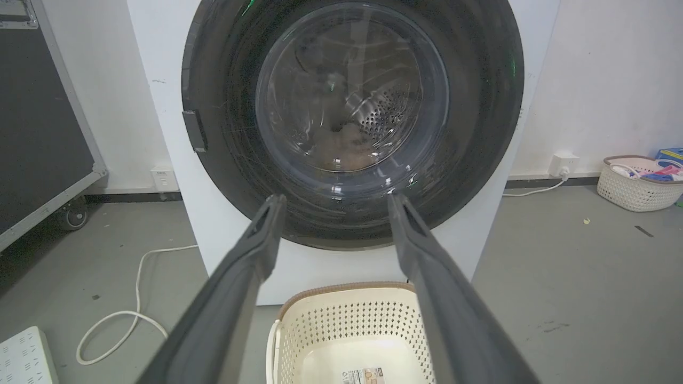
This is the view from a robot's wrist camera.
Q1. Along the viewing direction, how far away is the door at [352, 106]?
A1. 45.3 centimetres

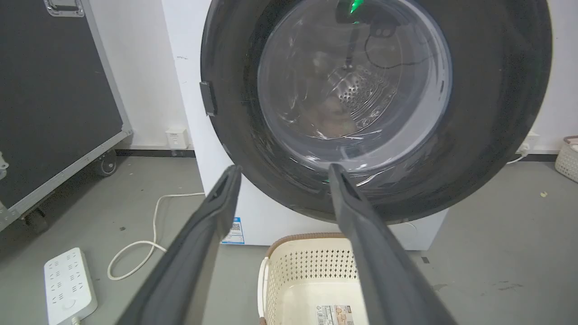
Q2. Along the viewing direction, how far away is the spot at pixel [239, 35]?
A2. 35.9 centimetres

